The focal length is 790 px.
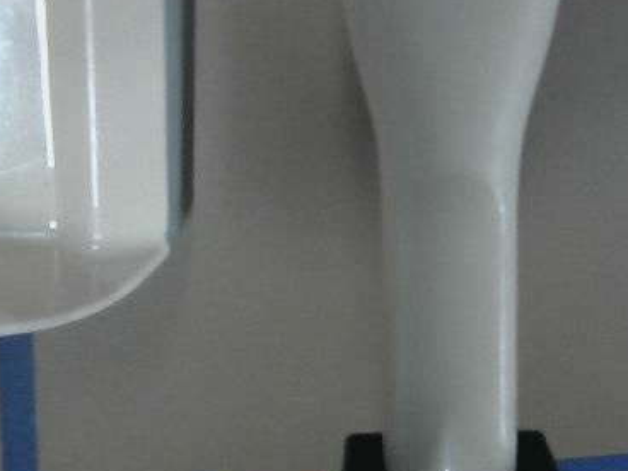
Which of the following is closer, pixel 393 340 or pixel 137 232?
pixel 393 340

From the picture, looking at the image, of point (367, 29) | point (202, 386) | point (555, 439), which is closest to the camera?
point (367, 29)

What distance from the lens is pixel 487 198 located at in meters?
0.13

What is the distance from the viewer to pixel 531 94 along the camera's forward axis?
127mm

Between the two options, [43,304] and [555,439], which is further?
[555,439]

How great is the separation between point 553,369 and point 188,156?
0.15 meters

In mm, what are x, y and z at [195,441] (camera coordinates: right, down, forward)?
(-37, 64, 257)

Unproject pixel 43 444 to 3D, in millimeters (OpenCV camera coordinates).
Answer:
(-80, 62, 247)

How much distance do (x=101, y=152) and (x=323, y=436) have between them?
0.12 meters

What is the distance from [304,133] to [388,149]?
9.3cm

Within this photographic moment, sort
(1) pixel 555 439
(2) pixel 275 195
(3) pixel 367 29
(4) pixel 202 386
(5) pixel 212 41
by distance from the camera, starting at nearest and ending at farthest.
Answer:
(3) pixel 367 29 → (5) pixel 212 41 → (2) pixel 275 195 → (4) pixel 202 386 → (1) pixel 555 439

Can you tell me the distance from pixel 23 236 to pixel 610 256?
18.0 centimetres

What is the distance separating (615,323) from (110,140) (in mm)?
177

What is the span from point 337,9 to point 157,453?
0.15 metres

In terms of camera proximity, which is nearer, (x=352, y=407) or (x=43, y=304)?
(x=43, y=304)

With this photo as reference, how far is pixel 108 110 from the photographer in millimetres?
210

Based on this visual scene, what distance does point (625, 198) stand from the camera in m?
0.25

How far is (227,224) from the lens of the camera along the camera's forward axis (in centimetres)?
22.9

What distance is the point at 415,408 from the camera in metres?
0.13

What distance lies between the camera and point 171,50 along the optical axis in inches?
8.11

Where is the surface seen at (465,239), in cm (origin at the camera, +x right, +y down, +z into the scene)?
(2.4, 0.1, 12.7)

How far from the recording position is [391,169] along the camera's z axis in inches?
5.15

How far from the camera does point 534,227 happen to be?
0.25 m
